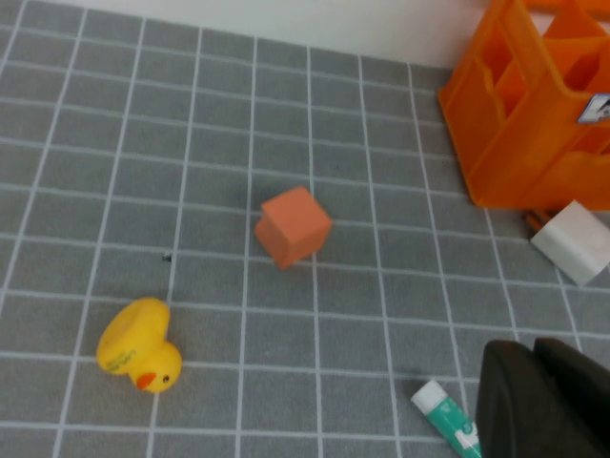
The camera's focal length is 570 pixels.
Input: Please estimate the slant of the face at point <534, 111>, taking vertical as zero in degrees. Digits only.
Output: 5
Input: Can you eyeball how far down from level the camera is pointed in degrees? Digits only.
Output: 54
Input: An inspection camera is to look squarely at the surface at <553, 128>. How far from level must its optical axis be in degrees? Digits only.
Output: 5
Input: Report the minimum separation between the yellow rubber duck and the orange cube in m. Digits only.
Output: 0.09
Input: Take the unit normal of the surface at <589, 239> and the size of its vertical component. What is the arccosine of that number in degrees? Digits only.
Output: 7
